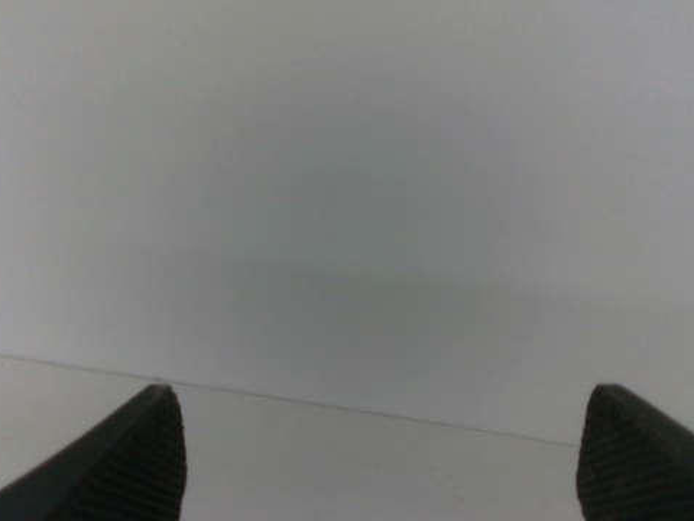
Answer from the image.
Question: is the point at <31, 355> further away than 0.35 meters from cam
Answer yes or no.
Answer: yes

